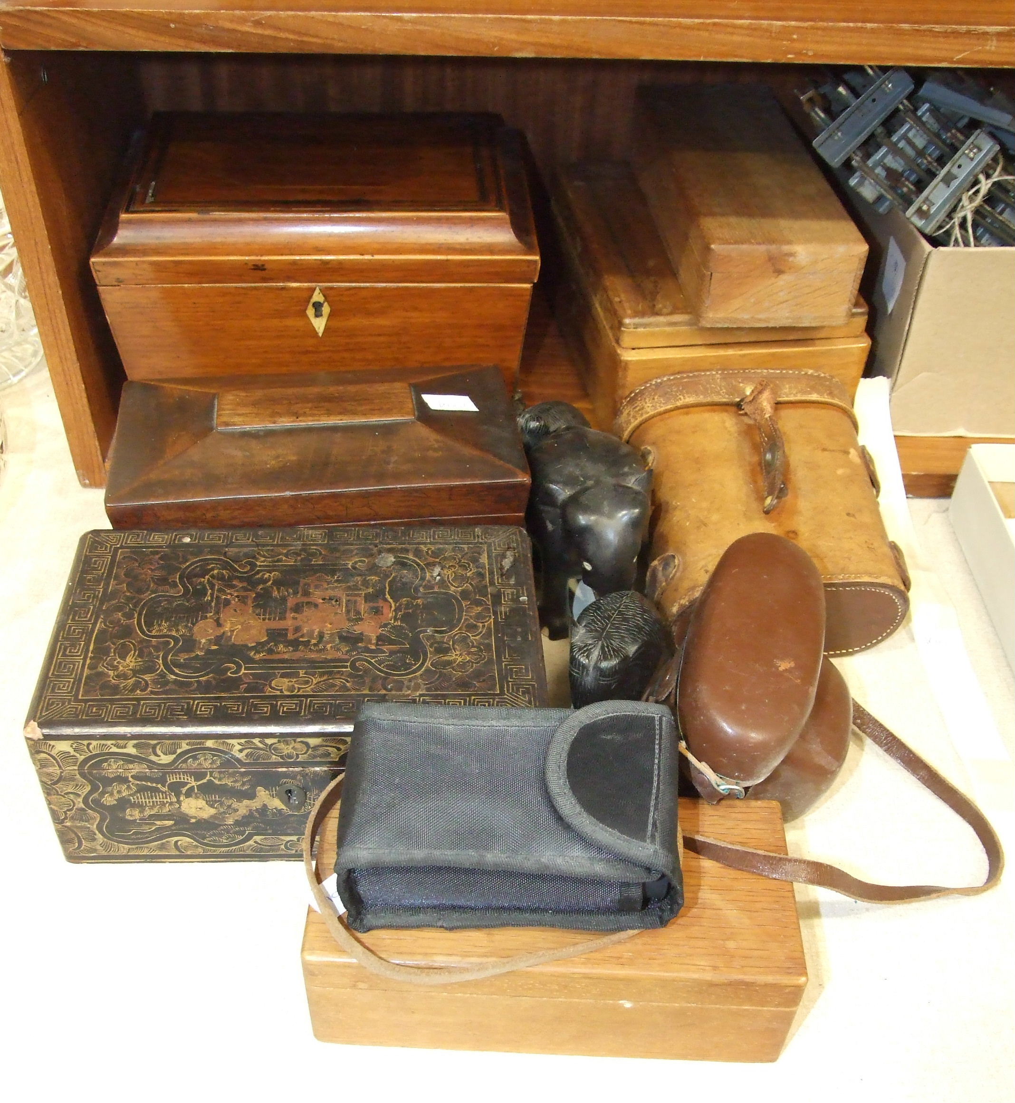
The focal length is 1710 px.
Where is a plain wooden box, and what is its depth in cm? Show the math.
Position in the image: (594, 994)
Edges: (311, 1007), (801, 946)
Apparent span = √((801 − 311)² + (1007 − 946)²) = 494 px
Physical span ≈ 22.4 cm
Distance = focal length × physical span / apparent span = 1710 × 22.4 / 494 = 77.5 cm
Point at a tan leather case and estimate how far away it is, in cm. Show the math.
Position in the image: (738, 492)
Edges: (639, 388), (908, 607)
Apparent span = √((908 − 639)² + (607 − 388)²) = 347 px
Physical span ≈ 19.4 cm
Distance = focal length × physical span / apparent span = 1710 × 19.4 / 347 = 95.6 cm
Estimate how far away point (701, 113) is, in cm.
108.7
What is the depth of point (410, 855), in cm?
74.4
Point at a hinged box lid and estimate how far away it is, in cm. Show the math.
Position in the image: (286, 631)
Edges: (47, 653), (533, 604)
Apparent span = √((533 − 47)² + (653 − 604)²) = 488 px
Physical span ≈ 24.4 cm
Distance = focal length × physical span / apparent span = 1710 × 24.4 / 488 = 85.5 cm
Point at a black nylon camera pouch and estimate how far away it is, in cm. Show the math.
Position in the image: (511, 817)
Edges: (339, 821), (673, 814)
Apparent span = √((673 − 339)² + (821 − 814)²) = 334 px
Physical span ≈ 14.8 cm
Distance = focal length × physical span / apparent span = 1710 × 14.8 / 334 = 75.8 cm
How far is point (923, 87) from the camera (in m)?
1.00
